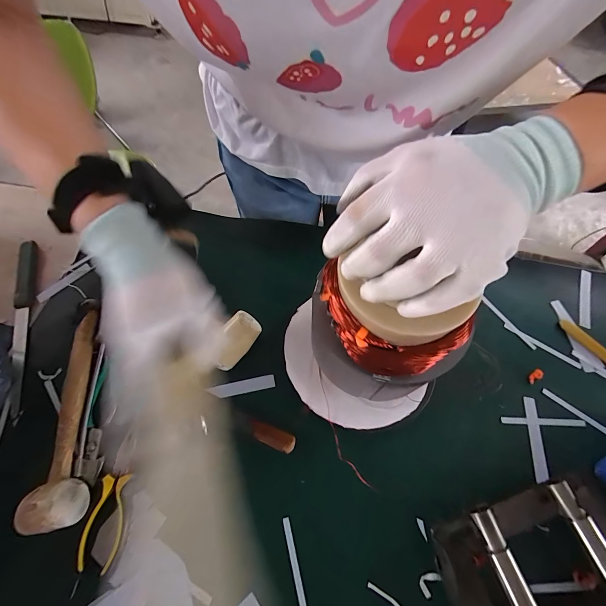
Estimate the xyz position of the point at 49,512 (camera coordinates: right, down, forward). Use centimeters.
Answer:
(-24.2, 20.0, 29.0)

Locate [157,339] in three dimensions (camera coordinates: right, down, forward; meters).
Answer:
(-0.107, 0.027, 0.223)

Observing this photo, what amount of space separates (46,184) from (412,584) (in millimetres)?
779

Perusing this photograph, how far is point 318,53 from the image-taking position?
0.635ft

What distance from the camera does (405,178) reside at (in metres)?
0.18

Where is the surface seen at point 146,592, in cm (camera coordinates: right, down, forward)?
(-15.6, 29.0, 30.2)

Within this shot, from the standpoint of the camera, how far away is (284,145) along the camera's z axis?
376mm

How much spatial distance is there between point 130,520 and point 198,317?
25.4 cm

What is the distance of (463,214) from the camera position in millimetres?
168

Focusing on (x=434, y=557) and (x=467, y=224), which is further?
(x=434, y=557)

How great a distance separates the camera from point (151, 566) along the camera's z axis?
1.023ft

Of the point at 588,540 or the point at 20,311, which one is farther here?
the point at 20,311

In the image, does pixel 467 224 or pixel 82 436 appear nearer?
pixel 467 224

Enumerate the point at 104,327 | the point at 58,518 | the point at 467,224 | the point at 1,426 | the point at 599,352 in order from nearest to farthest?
the point at 467,224, the point at 104,327, the point at 58,518, the point at 1,426, the point at 599,352

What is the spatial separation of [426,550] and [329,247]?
346 mm

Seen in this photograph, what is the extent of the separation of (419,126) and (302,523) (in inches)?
16.44

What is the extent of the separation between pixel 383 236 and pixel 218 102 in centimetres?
33.4

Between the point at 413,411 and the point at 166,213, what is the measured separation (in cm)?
35.9

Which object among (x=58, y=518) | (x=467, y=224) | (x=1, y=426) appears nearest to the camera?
(x=467, y=224)

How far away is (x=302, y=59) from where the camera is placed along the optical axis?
198mm

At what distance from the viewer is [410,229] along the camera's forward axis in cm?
17.2

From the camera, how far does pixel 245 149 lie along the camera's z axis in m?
0.41

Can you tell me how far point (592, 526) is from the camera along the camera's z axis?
0.30 meters
